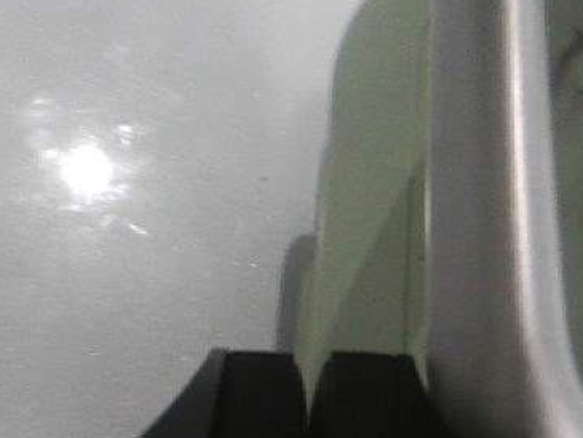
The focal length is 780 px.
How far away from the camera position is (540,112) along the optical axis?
0.109m

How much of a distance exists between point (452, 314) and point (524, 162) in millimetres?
23

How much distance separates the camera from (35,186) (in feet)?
1.134

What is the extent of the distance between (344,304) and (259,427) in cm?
10.2

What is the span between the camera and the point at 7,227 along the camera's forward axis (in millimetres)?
334

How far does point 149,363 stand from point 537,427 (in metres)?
0.251

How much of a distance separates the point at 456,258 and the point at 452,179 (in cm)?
1.2

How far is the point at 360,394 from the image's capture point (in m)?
0.102

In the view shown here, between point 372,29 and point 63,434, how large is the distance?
0.193 metres

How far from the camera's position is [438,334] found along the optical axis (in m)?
0.106

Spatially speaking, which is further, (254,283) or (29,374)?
(254,283)

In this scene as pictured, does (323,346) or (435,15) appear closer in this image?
(435,15)

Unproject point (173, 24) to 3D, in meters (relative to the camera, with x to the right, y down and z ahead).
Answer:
(-0.060, -0.099, 0.403)

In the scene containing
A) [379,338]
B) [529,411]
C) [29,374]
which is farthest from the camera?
[29,374]

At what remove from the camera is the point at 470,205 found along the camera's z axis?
0.351 ft

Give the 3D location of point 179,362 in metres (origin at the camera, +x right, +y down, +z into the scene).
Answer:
(-0.047, 0.060, 0.329)

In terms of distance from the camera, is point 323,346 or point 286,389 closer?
point 286,389

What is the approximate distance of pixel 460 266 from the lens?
106 millimetres

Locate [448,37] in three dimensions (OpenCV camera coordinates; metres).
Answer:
(0.024, -0.028, 0.120)

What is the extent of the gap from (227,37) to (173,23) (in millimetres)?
28

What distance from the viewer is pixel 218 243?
357 millimetres

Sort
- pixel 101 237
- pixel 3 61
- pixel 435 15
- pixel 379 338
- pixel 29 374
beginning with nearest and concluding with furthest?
pixel 435 15 < pixel 379 338 < pixel 29 374 < pixel 101 237 < pixel 3 61

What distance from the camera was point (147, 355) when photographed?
1.071ft
